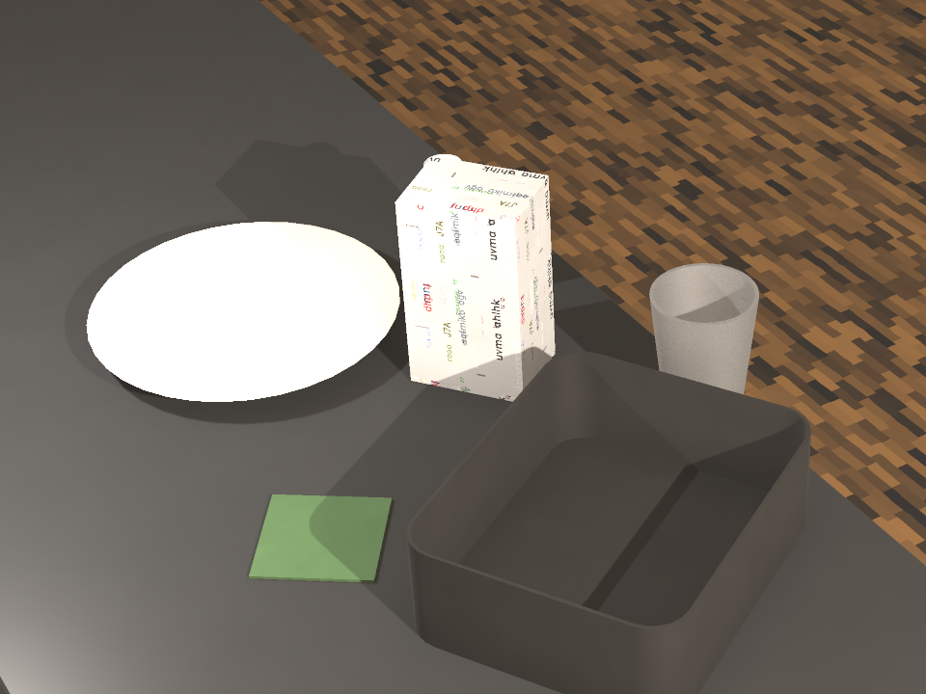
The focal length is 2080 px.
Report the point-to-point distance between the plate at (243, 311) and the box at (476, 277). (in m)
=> 0.25 meters.
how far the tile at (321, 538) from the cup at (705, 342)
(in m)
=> 0.30 meters.
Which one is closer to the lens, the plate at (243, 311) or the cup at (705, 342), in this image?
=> The cup.
